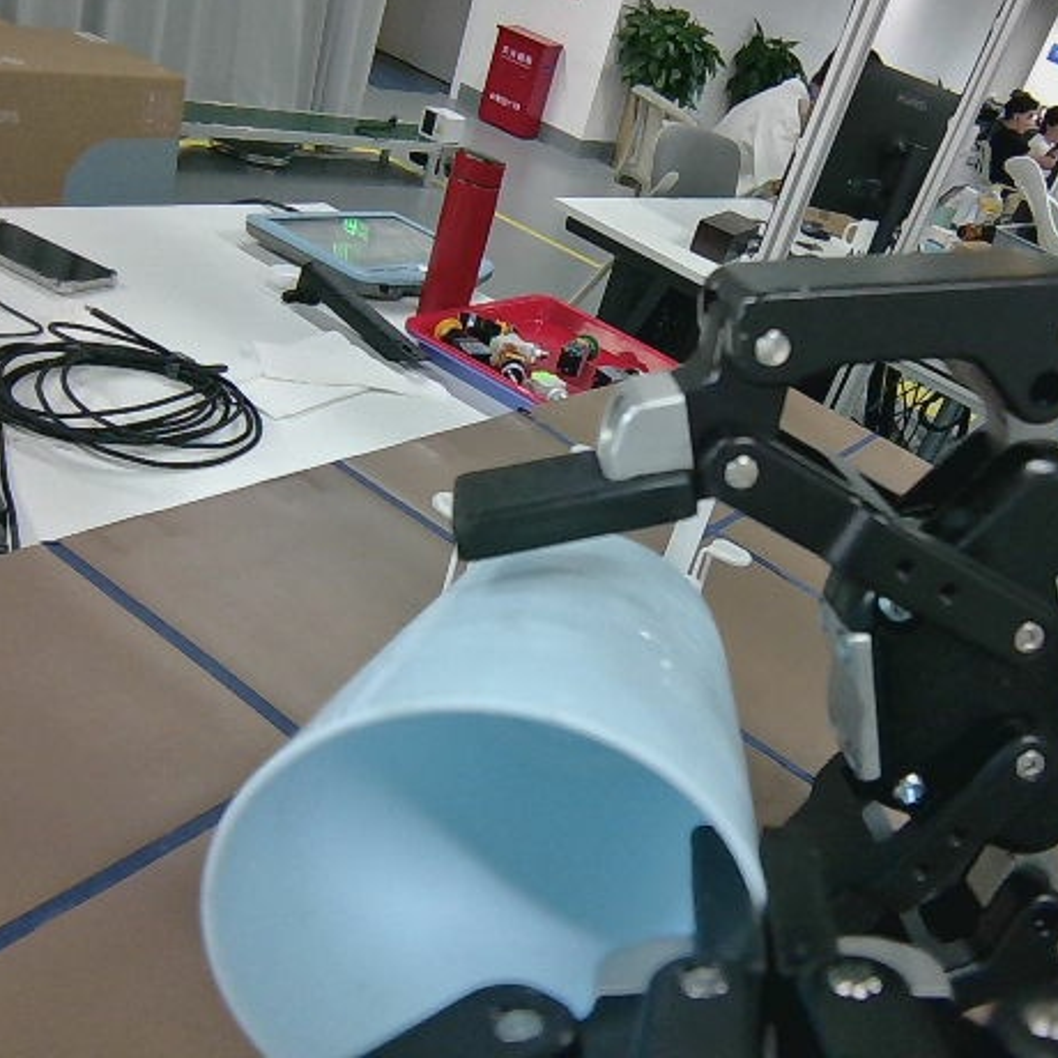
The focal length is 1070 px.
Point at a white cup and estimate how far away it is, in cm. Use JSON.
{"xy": [481, 815], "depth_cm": 19.4}
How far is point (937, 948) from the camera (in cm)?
21.0
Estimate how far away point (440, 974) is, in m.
0.179
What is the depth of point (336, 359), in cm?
118.9
